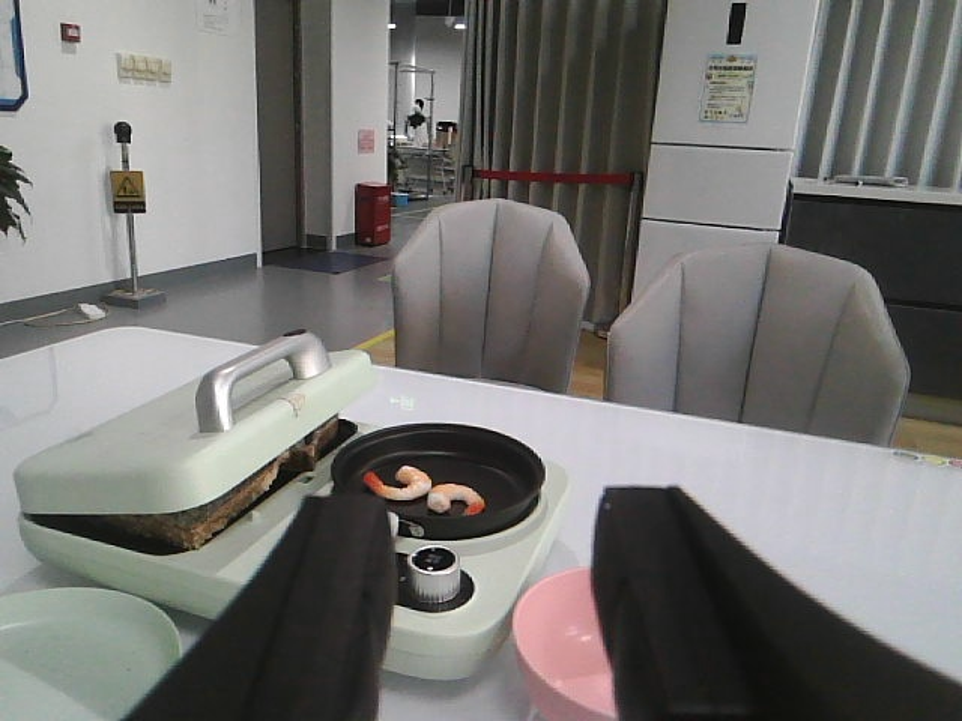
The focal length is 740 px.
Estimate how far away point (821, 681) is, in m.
0.066
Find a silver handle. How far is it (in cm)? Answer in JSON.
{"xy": [302, 349], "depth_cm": 58.3}
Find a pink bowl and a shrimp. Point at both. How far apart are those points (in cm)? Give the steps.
Pink bowl: pixel (562, 660), depth ≈ 43.4 cm
Shrimp: pixel (442, 494), depth ≈ 55.2 cm
Difference across the image ≈ 10.4 cm
Depth difference = 55.2 − 43.4 = 11.8 cm
Distance = √(difference across the image² + depth difference²) = √(10.4² + 11.8²) = 15.7 cm
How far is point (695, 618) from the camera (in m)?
0.082
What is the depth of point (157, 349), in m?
1.067
